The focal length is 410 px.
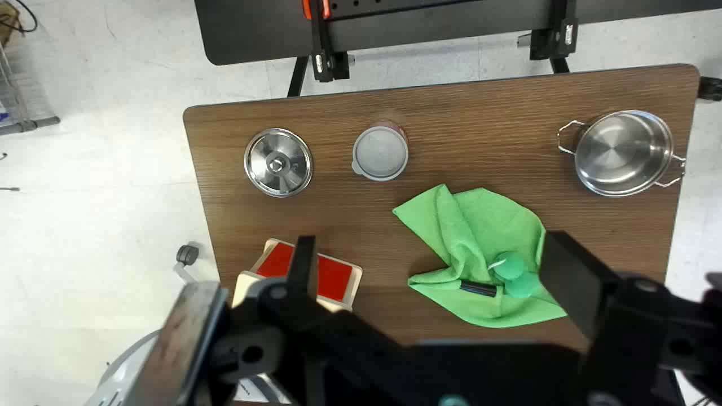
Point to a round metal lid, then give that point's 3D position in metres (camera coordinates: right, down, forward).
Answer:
[277,163], at (-0.121, -0.059, 0.587)

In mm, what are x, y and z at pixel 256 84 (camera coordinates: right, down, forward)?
(-329, -369, 1272)

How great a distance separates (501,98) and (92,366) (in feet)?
7.01

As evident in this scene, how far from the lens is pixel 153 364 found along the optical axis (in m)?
0.08

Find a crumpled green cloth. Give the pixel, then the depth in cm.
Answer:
[491, 220], 56.5 cm

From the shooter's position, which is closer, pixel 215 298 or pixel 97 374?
pixel 215 298

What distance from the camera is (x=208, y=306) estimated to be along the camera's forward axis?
10.4 cm

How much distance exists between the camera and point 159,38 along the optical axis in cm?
126.8

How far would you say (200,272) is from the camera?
156.4 centimetres

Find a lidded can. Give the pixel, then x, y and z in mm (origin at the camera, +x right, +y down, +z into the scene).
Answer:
(380, 152), at (21, -64, 509)

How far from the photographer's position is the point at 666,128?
0.48m

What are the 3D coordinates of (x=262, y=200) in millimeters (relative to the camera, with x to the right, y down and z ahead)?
(-150, -7, 616)

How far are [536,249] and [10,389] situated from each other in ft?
8.52

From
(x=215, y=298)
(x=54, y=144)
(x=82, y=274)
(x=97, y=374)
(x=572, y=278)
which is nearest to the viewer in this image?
(x=215, y=298)

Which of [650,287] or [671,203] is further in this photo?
[671,203]

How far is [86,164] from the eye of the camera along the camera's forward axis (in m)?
1.49

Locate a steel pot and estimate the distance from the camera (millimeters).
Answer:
(623,152), 497 millimeters

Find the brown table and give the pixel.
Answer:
(480,123)

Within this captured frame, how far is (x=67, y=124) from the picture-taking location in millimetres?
1434

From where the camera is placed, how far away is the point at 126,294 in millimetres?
1686

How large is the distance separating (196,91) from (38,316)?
52.21 inches

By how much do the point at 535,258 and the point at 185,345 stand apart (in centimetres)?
55.8
